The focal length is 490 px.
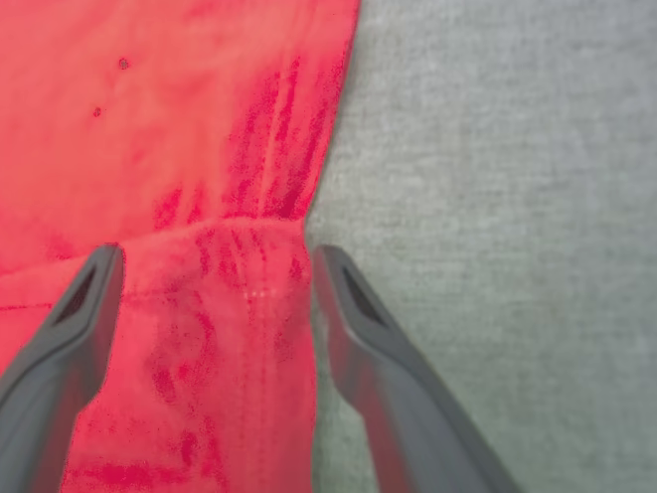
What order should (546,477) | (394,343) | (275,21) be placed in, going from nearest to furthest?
(394,343)
(546,477)
(275,21)

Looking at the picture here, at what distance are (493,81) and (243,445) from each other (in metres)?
0.116

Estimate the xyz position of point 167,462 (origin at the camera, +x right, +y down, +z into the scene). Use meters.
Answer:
(-0.044, 0.060, 0.128)

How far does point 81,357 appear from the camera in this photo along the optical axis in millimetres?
74

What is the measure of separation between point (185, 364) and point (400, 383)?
2.83 inches

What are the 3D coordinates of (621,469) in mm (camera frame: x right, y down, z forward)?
(62, 48, 120)

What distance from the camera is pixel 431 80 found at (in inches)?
5.49

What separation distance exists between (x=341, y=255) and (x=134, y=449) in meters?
0.082

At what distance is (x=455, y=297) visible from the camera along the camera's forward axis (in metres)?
0.129

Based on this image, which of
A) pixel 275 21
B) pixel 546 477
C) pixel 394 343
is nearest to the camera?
pixel 394 343

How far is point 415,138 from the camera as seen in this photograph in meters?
0.137

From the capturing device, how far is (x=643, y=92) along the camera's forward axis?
0.134 m

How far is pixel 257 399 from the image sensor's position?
127 mm

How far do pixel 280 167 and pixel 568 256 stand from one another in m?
0.072

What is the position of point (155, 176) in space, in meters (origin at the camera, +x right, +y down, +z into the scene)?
(-0.052, -0.021, 0.140)

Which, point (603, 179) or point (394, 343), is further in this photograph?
point (603, 179)

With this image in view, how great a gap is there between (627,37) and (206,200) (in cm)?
11.6

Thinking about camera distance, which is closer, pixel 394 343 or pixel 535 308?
pixel 394 343

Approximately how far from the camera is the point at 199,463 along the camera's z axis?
0.418 feet

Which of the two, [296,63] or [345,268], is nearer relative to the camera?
[345,268]

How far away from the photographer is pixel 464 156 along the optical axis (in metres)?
0.135

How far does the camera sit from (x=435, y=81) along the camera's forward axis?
13.9 cm

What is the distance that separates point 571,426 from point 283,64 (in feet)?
0.377
